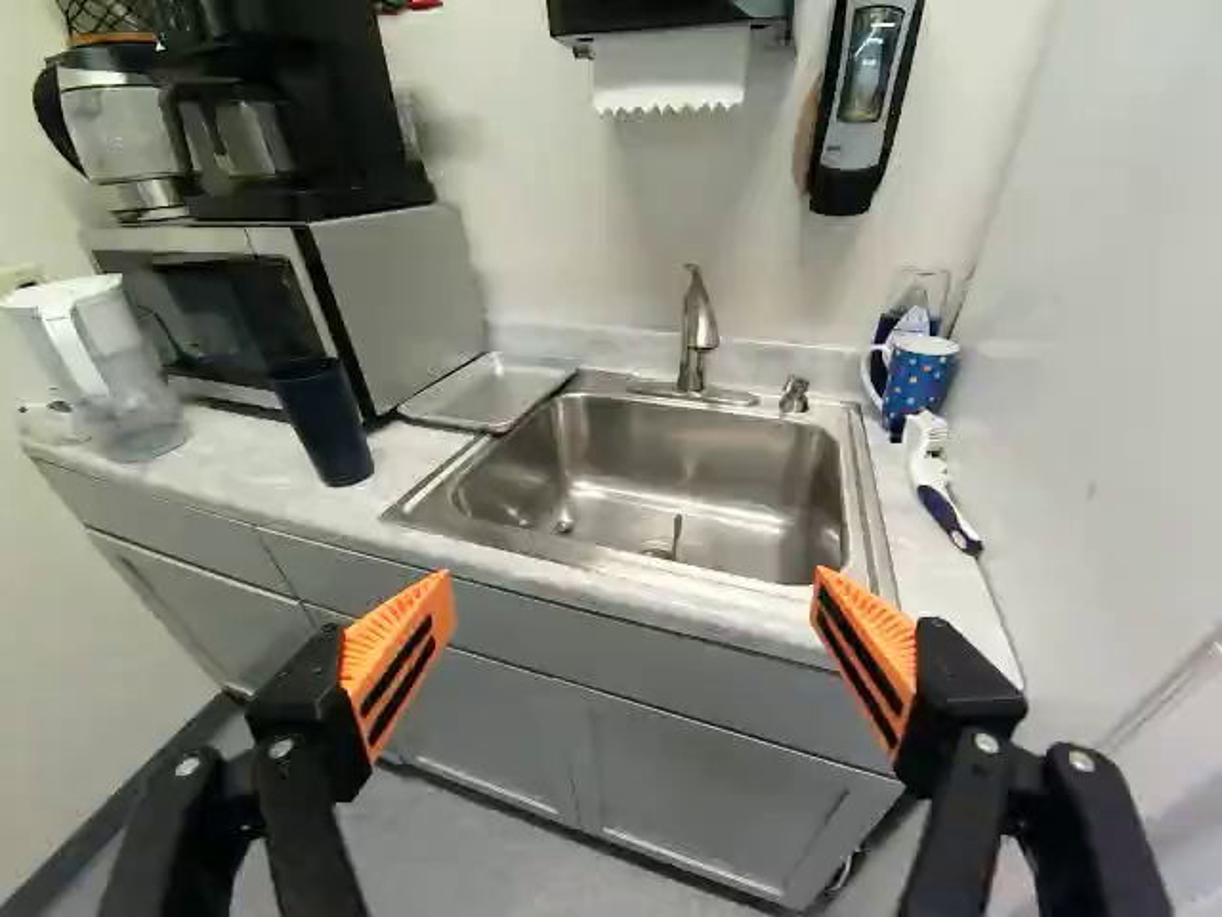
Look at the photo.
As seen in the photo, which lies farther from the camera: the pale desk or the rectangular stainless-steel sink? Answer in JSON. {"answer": "rectangular stainless-steel sink"}
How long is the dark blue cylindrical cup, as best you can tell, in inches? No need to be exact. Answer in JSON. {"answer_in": 7}
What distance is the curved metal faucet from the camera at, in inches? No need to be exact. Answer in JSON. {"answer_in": 32}
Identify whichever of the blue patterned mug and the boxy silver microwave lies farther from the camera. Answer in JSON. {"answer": "boxy silver microwave"}
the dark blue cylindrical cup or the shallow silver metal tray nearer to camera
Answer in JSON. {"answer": "dark blue cylindrical cup"}
